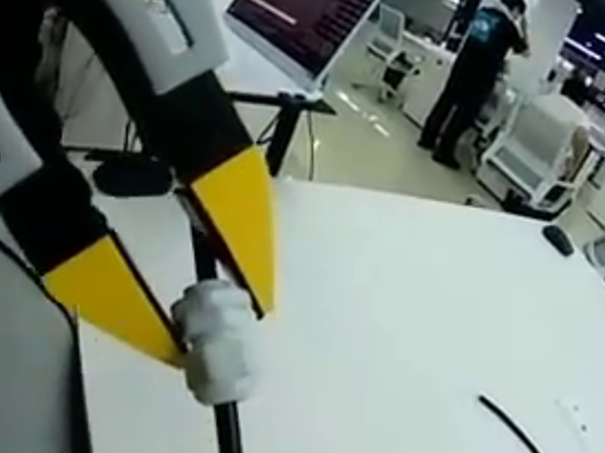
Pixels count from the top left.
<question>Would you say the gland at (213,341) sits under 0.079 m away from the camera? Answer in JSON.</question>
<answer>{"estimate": false}</answer>
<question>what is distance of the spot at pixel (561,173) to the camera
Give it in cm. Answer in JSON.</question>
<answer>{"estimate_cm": 258.0}</answer>
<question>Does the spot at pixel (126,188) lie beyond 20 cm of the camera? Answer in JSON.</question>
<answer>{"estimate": true}</answer>
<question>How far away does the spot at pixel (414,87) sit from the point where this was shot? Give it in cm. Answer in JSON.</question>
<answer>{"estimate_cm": 432.1}</answer>
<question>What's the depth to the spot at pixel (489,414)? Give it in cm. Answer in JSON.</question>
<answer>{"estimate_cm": 46.7}</answer>
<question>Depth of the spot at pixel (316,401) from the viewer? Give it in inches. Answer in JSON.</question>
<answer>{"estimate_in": 15.6}</answer>
